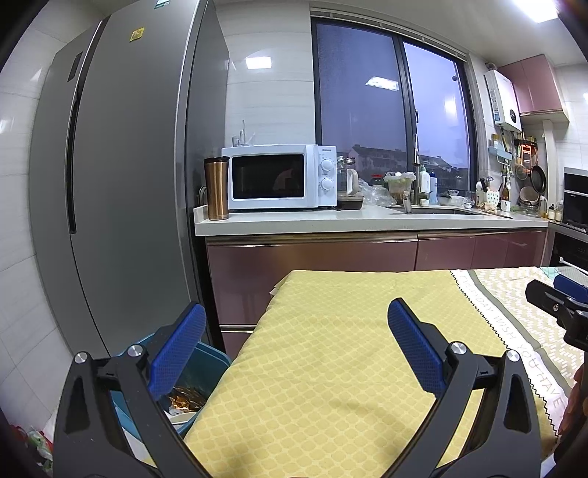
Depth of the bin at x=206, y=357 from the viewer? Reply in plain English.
The camera is 31.2 centimeters from the bin at x=206, y=357.
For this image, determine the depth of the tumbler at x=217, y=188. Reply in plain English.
Somewhere near 67.6 centimeters.
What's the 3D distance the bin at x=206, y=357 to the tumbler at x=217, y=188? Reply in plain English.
Approximately 51.7 centimeters.
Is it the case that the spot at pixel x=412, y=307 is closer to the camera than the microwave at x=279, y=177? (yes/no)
yes
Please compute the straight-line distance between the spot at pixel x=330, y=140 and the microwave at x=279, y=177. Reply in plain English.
I get 63.9 centimeters.
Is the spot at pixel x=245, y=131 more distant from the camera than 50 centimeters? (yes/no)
yes
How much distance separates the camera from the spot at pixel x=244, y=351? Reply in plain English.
Its depth is about 24.6 centimeters.
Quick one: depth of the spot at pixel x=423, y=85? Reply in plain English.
About 123.9 centimeters.
